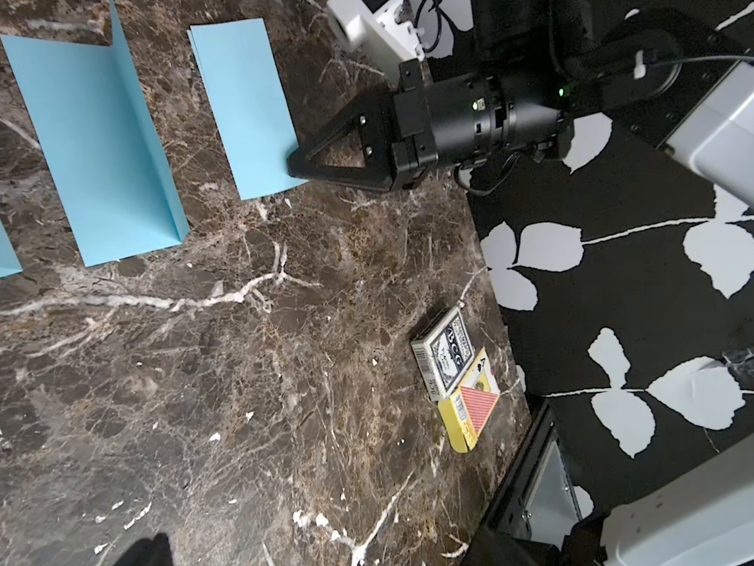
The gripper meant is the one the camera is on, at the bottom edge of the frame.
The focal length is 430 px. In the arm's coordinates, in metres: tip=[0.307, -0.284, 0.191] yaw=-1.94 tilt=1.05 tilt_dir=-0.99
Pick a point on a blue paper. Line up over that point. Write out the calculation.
Blue paper: at (239, 74)
Where the gripper would land: (69, 502)
Error right in the picture ≈ 0.065 m
Error up in the picture ≈ 0.279 m
Picture right, in the arm's axes = (cos(yaw), sin(yaw)) = (cos(-1.94), sin(-1.94)) = (-0.361, -0.933)
Picture up, in the arm's axes = (-sin(yaw), cos(yaw)) = (0.933, -0.361)
Move = error right × picture right + error up × picture up = 0.065 × (-0.361, -0.933) + 0.279 × (0.933, -0.361) = (0.237, -0.161) m
New position = tip + move = (0.307, -0.284) + (0.237, -0.161) = (0.544, -0.445) m
Length of the move = √(0.237² + (-0.161)²) = 0.287 m
Lined up before the move (within 0.02 m)? 0.287 ≥ 0.02, so no
